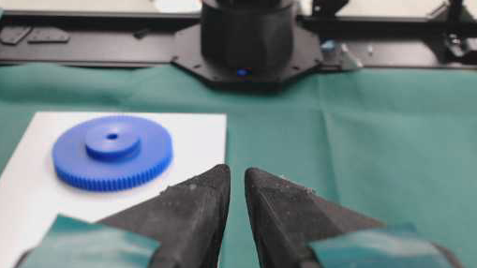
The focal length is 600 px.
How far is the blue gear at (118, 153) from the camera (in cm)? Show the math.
True span ≈ 12.2 cm
Edges: (52, 153), (171, 153)
Span in pixels = 171 - 52 = 119 px
Depth = focal length * true span / span in pixels = 600 * 12.2 / 119 = 61.5 cm
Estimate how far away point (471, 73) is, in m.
0.791
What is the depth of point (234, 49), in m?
0.772
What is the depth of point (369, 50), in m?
0.890
